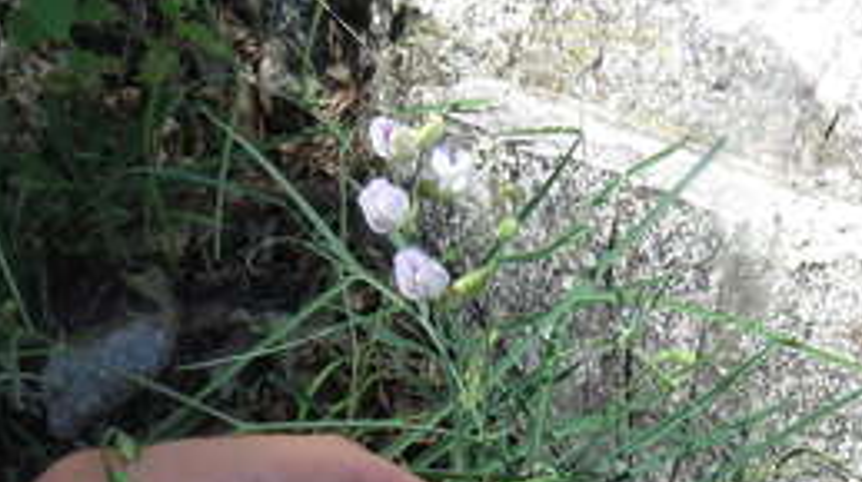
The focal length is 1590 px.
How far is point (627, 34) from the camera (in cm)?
54.0
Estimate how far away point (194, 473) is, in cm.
39.8
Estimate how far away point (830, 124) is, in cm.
50.5
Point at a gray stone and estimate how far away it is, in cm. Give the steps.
Position in the image: (104, 370)
Endpoints: (48, 417), (174, 320)
Apparent size = √((174 - 48)² + (417 - 320)²) = 159 px
Real size ≈ 5.7 cm
Distance = focal length · real size / apparent size = 1590 · 5.7 / 159 = 57.0 cm
